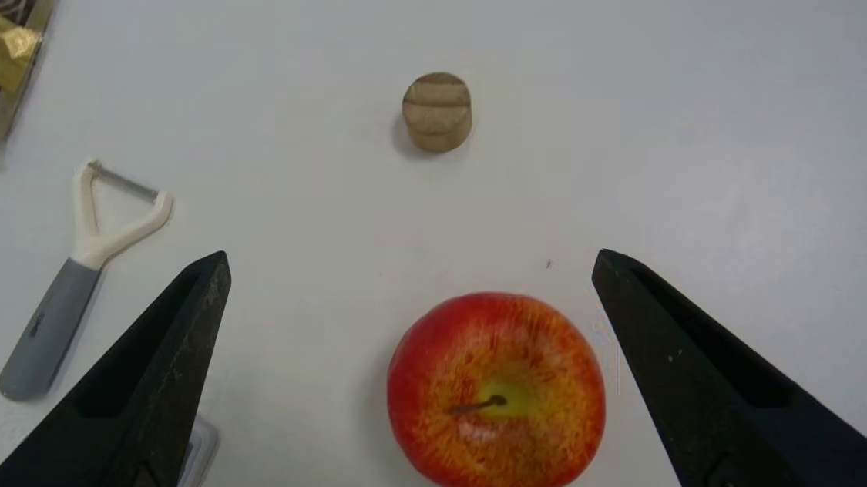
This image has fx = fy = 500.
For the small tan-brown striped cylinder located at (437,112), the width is 3.1 cm.
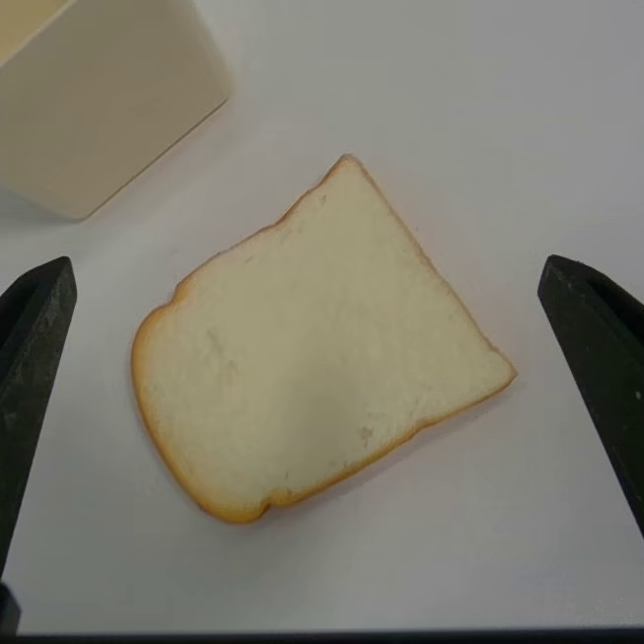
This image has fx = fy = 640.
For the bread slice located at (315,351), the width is 13.1 cm.
